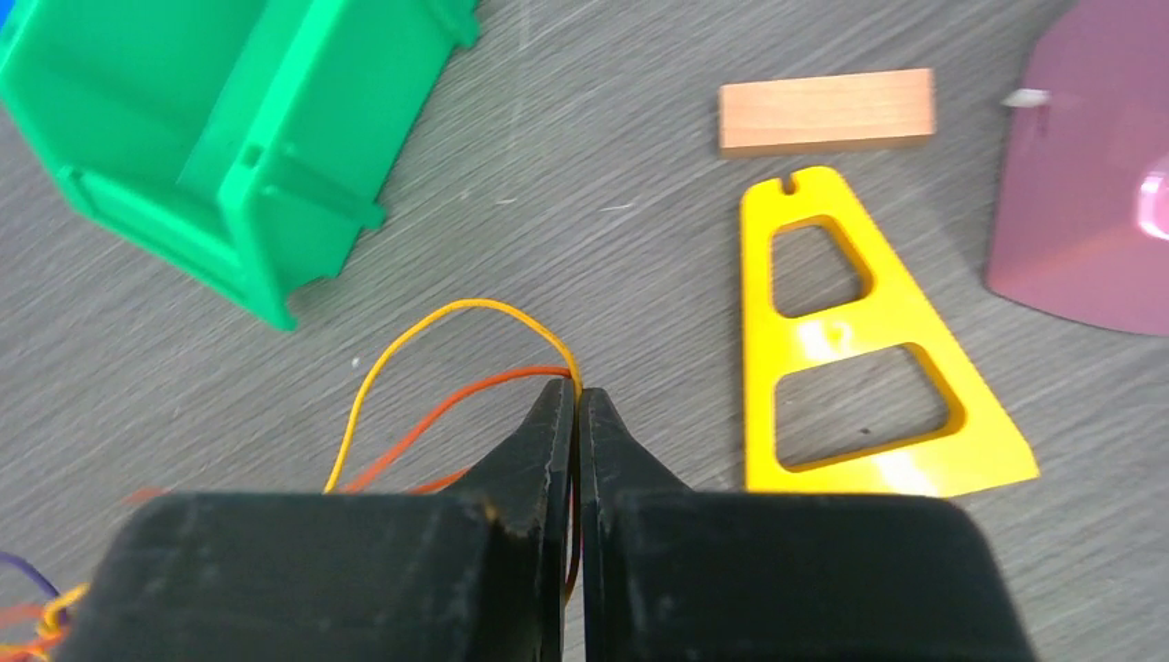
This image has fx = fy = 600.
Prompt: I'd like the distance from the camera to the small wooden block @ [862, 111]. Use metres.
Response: Close to 0.218m.

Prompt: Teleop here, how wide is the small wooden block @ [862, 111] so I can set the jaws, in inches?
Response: I'd estimate 1.1in.

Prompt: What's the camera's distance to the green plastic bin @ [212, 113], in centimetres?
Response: 28.1cm.

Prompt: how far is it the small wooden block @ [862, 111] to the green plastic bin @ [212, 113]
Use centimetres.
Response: My estimate is 28.7cm.

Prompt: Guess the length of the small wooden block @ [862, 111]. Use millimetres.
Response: Maybe 76mm.

